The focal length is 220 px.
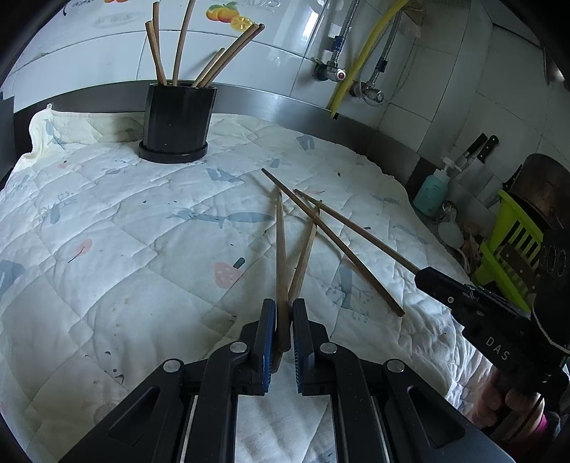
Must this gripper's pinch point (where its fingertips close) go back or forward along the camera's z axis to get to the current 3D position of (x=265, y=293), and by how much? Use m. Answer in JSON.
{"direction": "forward", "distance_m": 0.046}

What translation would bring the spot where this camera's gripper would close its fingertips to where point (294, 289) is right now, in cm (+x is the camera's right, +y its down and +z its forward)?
(0.8, -0.1, 4.2)

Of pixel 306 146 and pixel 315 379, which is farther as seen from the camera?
pixel 306 146

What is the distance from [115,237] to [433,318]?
1.155 feet

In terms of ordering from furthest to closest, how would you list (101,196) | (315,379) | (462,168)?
(462,168) > (101,196) > (315,379)

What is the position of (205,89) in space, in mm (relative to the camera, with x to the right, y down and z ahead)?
(-119, -235, 249)

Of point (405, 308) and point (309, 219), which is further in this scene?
point (309, 219)

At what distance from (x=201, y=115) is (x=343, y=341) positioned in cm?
35.2

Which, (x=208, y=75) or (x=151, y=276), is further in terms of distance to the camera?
(x=208, y=75)

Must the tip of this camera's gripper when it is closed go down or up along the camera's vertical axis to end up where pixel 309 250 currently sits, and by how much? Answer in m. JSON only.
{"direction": "up", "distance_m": 0.031}

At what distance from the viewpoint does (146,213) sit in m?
0.198

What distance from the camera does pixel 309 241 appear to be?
0.783ft

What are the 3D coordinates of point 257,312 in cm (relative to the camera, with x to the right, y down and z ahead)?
(-2.1, 5.1, 16.1)

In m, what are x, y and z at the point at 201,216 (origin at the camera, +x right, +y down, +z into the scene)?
(-0.090, -0.033, 0.224)

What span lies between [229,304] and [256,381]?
100 mm

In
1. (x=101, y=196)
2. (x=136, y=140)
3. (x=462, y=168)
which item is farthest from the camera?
(x=462, y=168)

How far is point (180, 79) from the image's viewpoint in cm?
32.5

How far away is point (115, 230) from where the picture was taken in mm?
167

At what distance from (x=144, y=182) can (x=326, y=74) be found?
50.0 centimetres

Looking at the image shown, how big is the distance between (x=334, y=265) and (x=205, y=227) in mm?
141

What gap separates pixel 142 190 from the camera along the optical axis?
225mm

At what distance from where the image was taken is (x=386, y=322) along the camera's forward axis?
18.8 centimetres

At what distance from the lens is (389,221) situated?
14.40 inches

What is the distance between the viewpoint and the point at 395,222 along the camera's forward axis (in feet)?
1.219

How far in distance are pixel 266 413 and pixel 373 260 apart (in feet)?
0.700

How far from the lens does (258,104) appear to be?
0.430 metres

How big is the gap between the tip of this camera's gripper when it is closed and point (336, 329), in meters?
0.067
